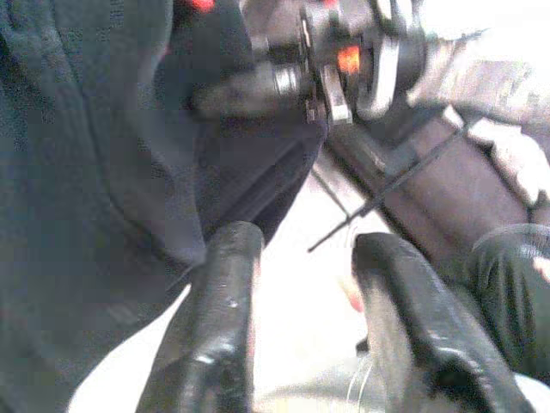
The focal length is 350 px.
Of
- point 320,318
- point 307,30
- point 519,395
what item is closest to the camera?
point 519,395

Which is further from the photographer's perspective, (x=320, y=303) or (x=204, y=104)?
(x=320, y=303)

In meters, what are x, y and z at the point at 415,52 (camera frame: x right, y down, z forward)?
(0.082, -0.092, 0.207)

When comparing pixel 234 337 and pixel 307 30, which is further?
pixel 307 30

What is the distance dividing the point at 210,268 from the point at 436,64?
0.712 ft

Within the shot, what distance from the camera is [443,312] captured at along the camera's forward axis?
6.3 centimetres

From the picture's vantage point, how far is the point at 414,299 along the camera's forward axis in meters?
0.065

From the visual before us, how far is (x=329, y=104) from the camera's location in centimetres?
20.5

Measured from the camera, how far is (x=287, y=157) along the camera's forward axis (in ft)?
0.859

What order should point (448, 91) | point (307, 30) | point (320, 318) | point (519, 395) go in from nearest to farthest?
1. point (519, 395)
2. point (307, 30)
3. point (448, 91)
4. point (320, 318)

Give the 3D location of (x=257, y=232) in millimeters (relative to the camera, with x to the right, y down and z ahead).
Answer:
(-6, 7, 98)

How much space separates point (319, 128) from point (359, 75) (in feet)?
0.155

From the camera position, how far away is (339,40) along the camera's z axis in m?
0.198

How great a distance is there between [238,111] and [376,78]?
85 millimetres

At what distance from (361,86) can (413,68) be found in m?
0.034

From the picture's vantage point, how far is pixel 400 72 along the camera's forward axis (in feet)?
0.691

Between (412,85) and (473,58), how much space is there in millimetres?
42

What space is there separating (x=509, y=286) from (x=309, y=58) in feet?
2.531

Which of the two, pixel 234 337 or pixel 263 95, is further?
pixel 263 95

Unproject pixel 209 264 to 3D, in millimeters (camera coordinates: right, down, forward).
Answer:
(-15, 12, 74)

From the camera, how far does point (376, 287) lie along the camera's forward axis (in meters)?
0.078

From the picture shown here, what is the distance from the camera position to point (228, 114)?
0.723 feet

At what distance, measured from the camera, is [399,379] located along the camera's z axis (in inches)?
2.57
